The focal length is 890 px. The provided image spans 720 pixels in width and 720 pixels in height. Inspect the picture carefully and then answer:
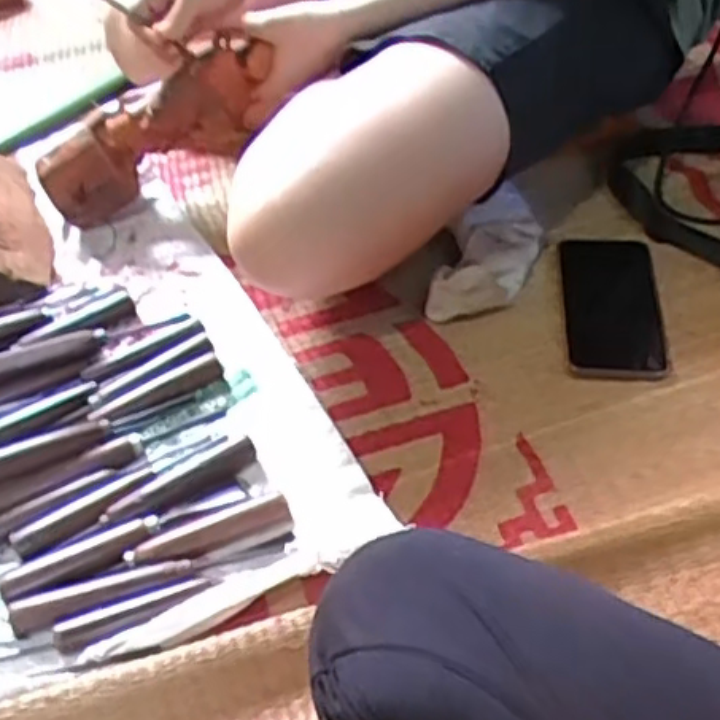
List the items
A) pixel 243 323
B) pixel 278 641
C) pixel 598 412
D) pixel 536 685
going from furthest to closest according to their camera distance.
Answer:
pixel 243 323, pixel 598 412, pixel 278 641, pixel 536 685

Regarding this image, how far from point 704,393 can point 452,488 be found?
209 mm

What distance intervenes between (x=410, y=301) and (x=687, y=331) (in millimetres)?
223

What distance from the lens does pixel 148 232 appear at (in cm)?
81.3

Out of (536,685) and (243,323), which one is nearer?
(536,685)

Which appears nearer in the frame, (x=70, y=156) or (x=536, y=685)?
(x=536, y=685)

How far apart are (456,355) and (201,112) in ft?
0.990

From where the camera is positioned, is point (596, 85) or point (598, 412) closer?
point (598, 412)

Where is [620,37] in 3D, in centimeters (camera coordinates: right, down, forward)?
(20.7, -25.7, 72.6)

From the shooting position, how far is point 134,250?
0.796 meters

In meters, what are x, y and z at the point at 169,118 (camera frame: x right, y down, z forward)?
(-0.165, -0.208, 0.772)

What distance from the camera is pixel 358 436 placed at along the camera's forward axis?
2.184ft

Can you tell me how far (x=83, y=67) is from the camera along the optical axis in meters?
0.999

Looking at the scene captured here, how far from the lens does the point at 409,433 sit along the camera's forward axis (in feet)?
2.178

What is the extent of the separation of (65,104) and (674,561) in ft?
2.625

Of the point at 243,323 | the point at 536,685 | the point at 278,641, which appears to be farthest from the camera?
the point at 243,323

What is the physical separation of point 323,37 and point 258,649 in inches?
19.40

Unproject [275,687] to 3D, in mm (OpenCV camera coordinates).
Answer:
(-51, 198, 532)

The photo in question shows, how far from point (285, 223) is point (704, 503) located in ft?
1.112

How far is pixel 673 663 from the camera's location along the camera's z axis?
16.75 inches

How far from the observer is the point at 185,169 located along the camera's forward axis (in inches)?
34.48

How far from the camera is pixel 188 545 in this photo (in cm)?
59.4

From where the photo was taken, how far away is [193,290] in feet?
2.519
